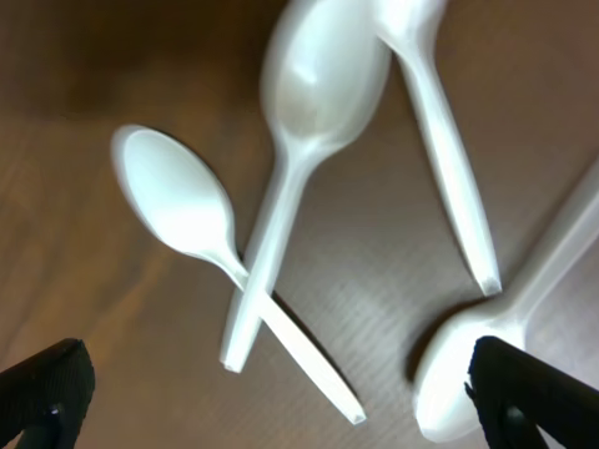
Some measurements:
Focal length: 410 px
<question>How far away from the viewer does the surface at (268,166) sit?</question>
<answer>0.165 metres</answer>
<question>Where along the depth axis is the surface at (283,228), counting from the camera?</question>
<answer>0.172 metres</answer>
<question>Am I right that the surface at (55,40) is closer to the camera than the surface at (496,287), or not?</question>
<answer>yes</answer>
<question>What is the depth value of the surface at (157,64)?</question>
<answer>0.154 metres</answer>
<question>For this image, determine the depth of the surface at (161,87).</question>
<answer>0.156 metres</answer>
